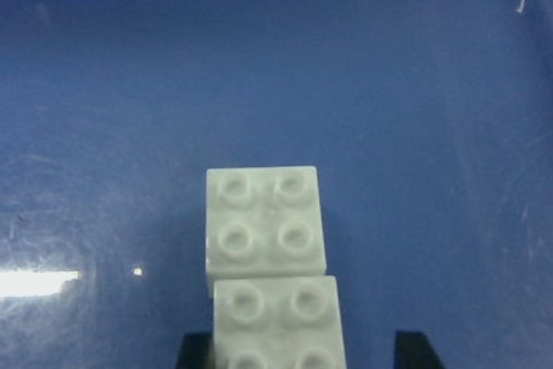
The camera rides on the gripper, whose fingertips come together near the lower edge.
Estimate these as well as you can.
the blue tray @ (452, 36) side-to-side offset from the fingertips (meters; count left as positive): -0.062
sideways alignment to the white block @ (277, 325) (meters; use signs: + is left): +0.007
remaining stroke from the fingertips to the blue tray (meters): 0.087
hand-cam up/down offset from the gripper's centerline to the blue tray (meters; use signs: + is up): +0.090
